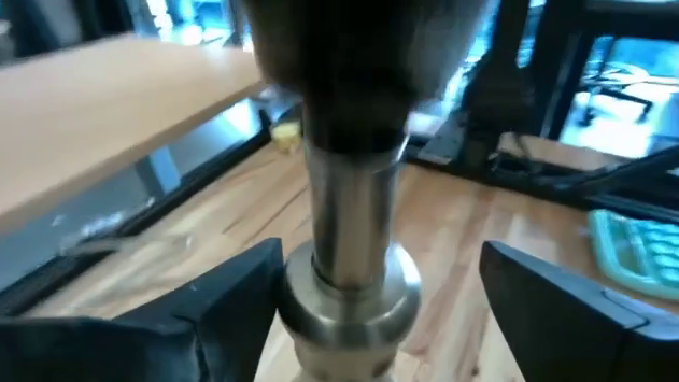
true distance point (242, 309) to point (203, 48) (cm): 100.5
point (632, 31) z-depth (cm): 59.1
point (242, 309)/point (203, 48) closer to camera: point (242, 309)
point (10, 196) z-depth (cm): 41.6
